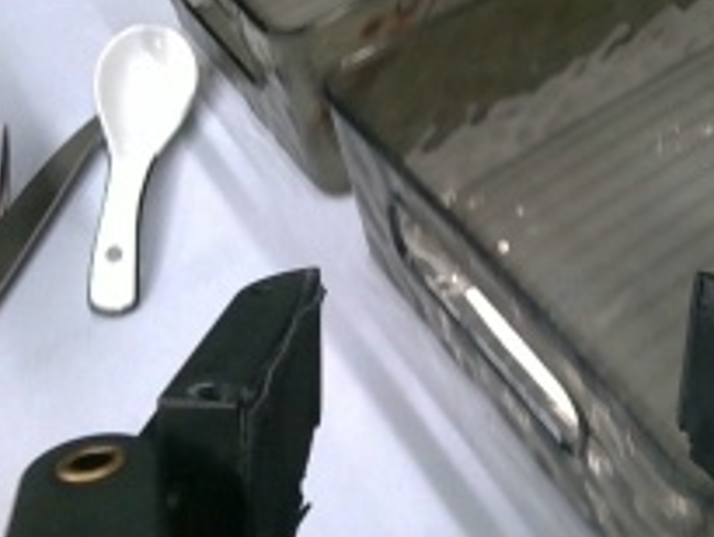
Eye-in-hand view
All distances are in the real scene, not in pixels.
Question: Distance of point (144, 245) relative to point (579, 294)?
Answer: 16.2 cm

Question: In terms of distance from the camera, does point (144, 245) exceed point (464, 284)?
Answer: Yes

Question: How far away from the viewer does point (15, 339) sit?
Answer: 27.9 cm

Question: Point (464, 284) is how far from point (15, 144)?
Answer: 23.4 cm

Question: Along the viewing direction, how far away is point (15, 144)?
Answer: 34.2 cm

